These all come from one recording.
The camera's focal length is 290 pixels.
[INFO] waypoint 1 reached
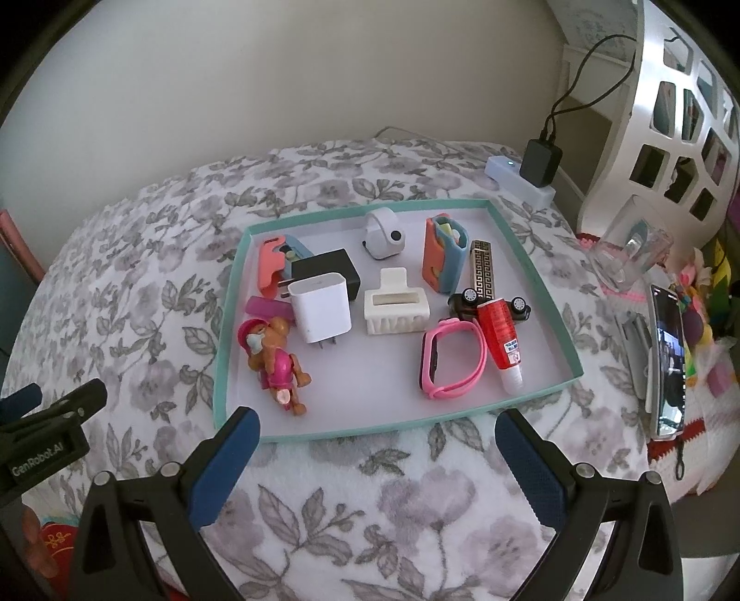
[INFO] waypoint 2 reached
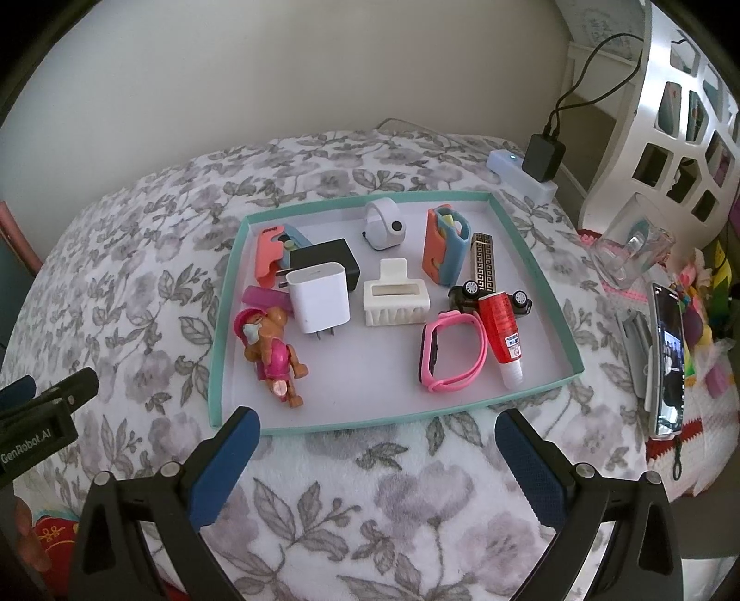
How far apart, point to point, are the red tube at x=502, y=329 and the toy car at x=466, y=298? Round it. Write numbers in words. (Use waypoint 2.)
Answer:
Four centimetres.
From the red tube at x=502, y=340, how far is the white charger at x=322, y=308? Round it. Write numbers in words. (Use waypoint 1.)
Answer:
Fourteen centimetres.
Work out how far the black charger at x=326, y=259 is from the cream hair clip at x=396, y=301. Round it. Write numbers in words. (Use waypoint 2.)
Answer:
Seven centimetres.
